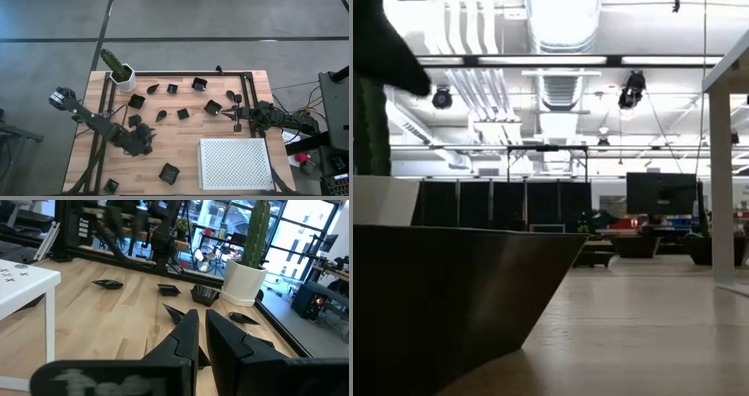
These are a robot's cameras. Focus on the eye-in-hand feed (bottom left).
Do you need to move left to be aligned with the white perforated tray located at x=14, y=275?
Yes
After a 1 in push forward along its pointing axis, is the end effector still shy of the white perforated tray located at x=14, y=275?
Yes
